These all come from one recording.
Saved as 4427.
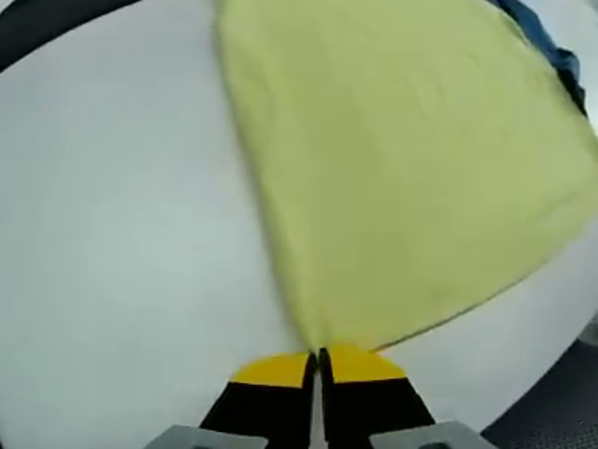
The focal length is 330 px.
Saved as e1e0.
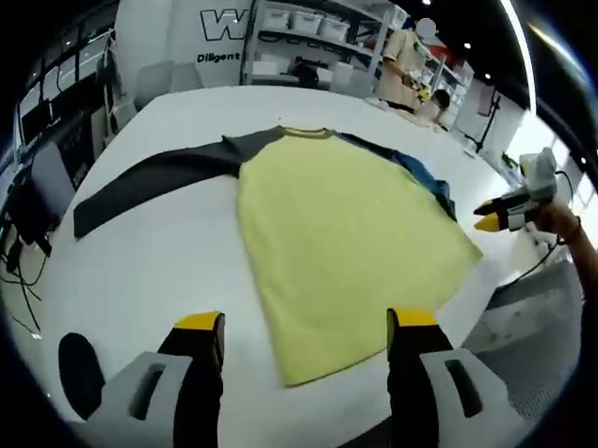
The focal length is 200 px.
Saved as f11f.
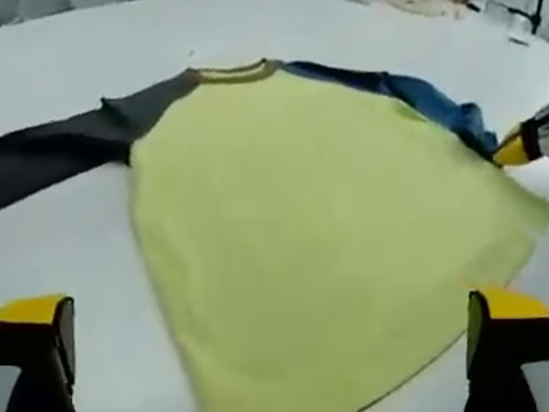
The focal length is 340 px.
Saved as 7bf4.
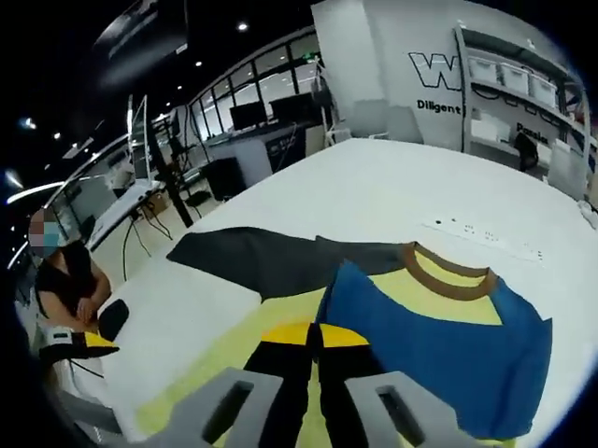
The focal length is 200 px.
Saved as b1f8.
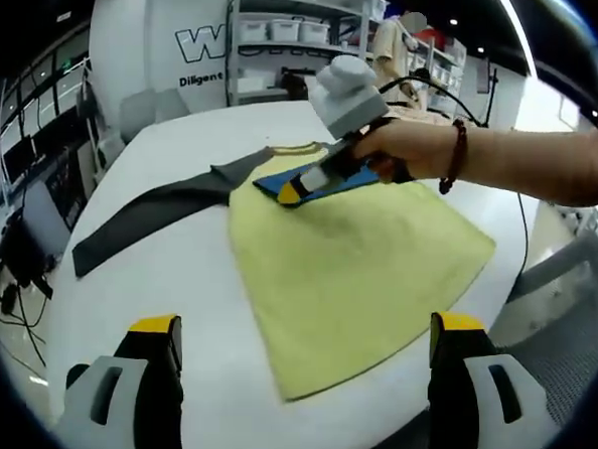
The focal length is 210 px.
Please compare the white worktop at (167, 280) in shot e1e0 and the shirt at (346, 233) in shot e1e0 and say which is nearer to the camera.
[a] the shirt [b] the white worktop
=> b
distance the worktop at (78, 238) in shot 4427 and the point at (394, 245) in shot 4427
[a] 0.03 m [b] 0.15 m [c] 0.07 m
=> b
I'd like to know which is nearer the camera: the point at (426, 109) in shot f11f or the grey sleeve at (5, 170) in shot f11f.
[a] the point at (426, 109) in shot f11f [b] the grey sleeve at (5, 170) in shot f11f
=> b
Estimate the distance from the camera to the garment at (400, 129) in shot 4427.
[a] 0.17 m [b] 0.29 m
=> a
